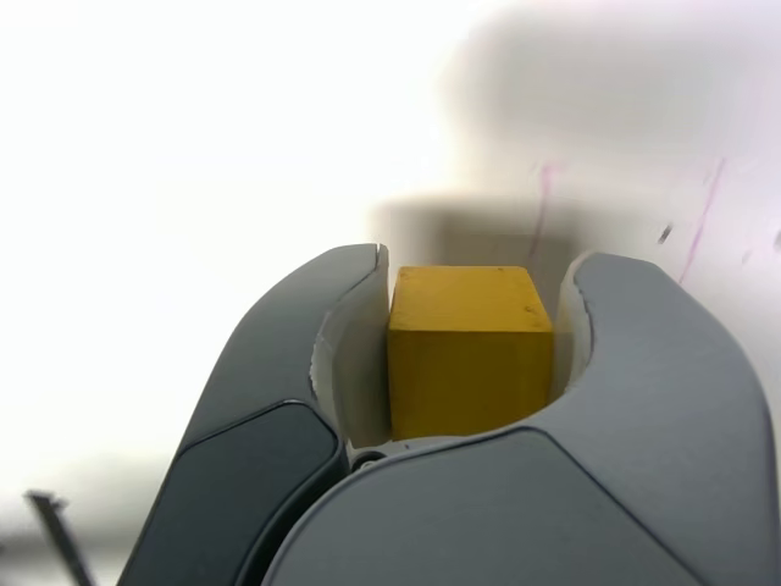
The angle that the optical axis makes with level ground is 60°.
